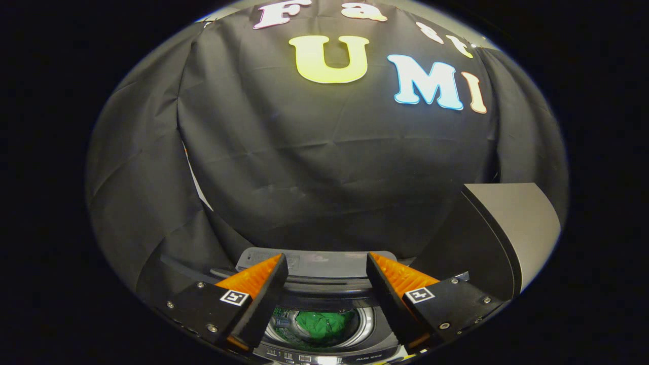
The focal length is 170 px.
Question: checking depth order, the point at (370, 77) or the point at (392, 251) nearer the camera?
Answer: The point at (370, 77)

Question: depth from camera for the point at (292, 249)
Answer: 86.6 cm

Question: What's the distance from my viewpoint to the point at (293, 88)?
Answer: 49.7 cm

